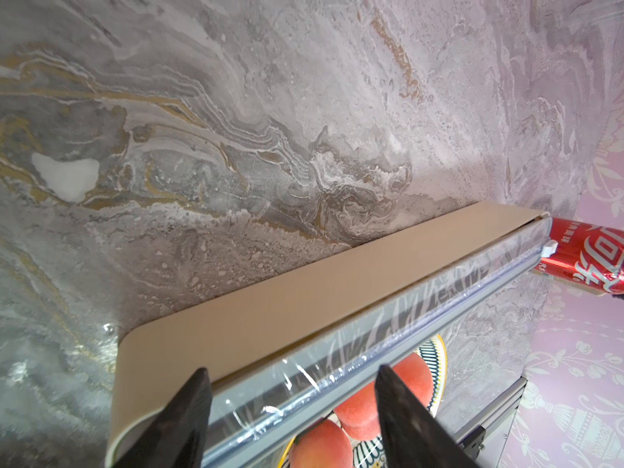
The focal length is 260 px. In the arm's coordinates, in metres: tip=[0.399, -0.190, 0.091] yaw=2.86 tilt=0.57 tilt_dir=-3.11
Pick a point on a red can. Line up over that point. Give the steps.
Red can: pixel (605, 259)
Going straight down, the gripper lands at: (227, 285)
Error right in the image: about 0.364 m
Error up in the image: about -0.033 m (as if seen from straight overhead; perspective puts the point's pixel above the landing spot)
Image right, in the arm's axes = (cos(yaw), sin(yaw)) = (cos(2.86), sin(2.86)) = (-0.961, 0.278)
Image up, in the arm's axes = (-sin(yaw), cos(yaw)) = (-0.278, -0.961)
Move = error right * image right + error up * image up = 0.364 * (-0.961, 0.278) + (-0.033) * (-0.278, -0.961) = (-0.341, 0.133) m
Goal = tip + move = (0.399, -0.190) + (-0.341, 0.133) = (0.058, -0.057) m
Length of the move = sqrt((-0.341)^2 + 0.133^2) = 0.366 m
Lined up already (within 0.02 m)? 0.366 >= 0.02, so no
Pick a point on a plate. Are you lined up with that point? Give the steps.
Plate: pixel (368, 451)
Going straight down, the gripper lands at: (227, 285)
Error right in the image: about 0.132 m
Error up in the image: about -0.220 m
Image right, in the arm's axes = (cos(yaw), sin(yaw)) = (cos(2.86), sin(2.86)) = (-0.961, 0.278)
Image up, in the arm's axes = (-sin(yaw), cos(yaw)) = (-0.278, -0.961)
Move = error right * image right + error up * image up = 0.132 * (-0.961, 0.278) + (-0.220) * (-0.278, -0.961) = (-0.066, 0.248) m
Goal = tip + move = (0.399, -0.190) + (-0.066, 0.248) = (0.333, 0.058) m
Length of the move = sqrt((-0.066)^2 + 0.248^2) = 0.257 m
Lined up (within 0.02 m)? 0.257 >= 0.02, so no
